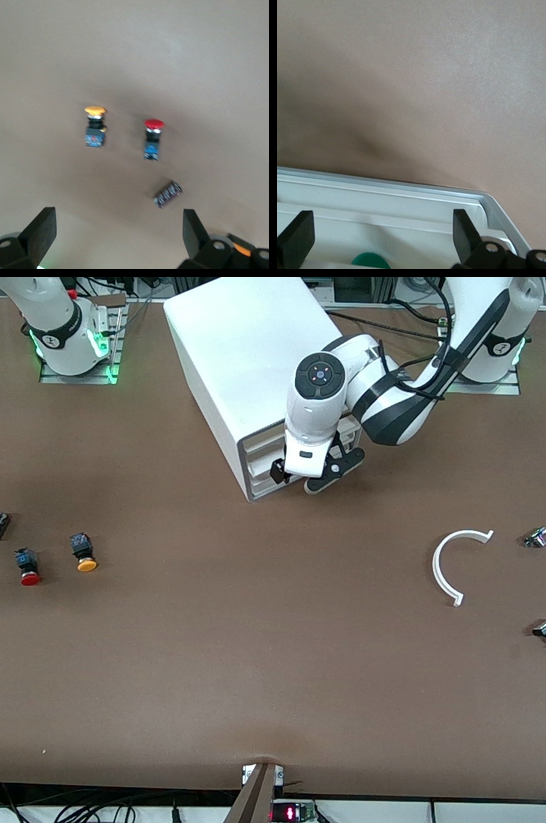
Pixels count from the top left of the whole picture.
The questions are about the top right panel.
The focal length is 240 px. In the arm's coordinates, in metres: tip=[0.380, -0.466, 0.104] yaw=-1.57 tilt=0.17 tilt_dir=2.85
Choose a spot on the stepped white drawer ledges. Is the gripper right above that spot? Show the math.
Stepped white drawer ledges: at (367, 205)
Spot straight below the gripper: (395, 155)
Error right in the picture ≈ -0.030 m
Error up in the picture ≈ -0.048 m
Picture right, in the arm's axes = (cos(yaw), sin(yaw)) = (cos(-1.57), sin(-1.57)) = (0.001, -1.000)
Picture up, in the arm's axes = (-sin(yaw), cos(yaw)) = (1.000, 0.001)
Move = error right × picture right + error up × picture up = -0.030 × (0.001, -1.000) + (-0.048) × (1.000, 0.001) = (-0.048, 0.030) m
Target = tip + move = (0.380, -0.466) + (-0.048, 0.030) = (0.332, -0.436) m
Distance to move = √((-0.048)² + 0.030²) = 0.057 m
Lined up (within 0.02 m)? 0.057 ≥ 0.02, so no
